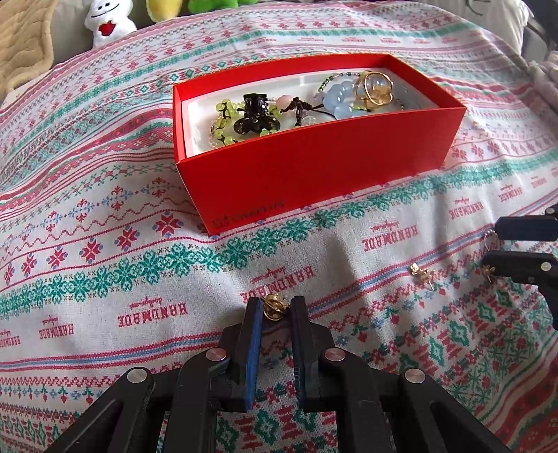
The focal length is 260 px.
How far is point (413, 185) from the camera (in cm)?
15.2
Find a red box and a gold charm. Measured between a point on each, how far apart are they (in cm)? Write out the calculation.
Red box: at (243, 183), depth: about 12.3 cm
Gold charm: at (276, 307), depth: about 12.1 cm
Gap across the image: about 6.3 cm
Depth gap = 12.3 - 12.1 = 0.2 cm
Total distance = sqrt(gap across the image^2 + depth gap^2) = sqrt(6.3^2 + 0.2^2) = 6.3 cm
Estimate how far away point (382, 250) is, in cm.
13.4
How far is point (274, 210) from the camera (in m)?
0.149
